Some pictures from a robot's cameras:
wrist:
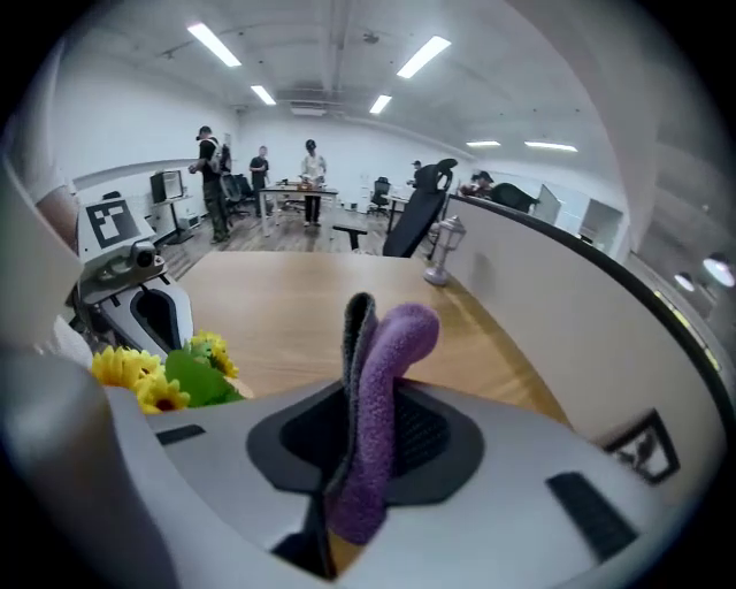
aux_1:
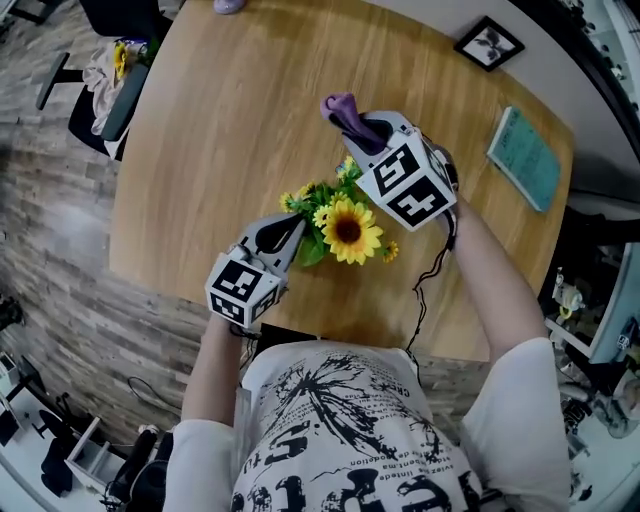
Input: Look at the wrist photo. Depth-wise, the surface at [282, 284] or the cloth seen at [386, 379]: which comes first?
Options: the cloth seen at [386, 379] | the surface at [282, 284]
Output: the cloth seen at [386, 379]
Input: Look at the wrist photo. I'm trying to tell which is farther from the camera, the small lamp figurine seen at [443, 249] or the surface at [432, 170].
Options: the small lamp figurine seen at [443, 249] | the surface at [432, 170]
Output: the surface at [432, 170]
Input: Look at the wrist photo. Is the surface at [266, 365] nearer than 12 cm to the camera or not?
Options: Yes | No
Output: No
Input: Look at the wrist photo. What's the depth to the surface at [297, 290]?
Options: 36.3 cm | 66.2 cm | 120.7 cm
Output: 36.3 cm
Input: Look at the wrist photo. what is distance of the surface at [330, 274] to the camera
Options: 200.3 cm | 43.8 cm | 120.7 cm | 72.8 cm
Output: 43.8 cm
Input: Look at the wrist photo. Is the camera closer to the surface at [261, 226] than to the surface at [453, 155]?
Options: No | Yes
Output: Yes
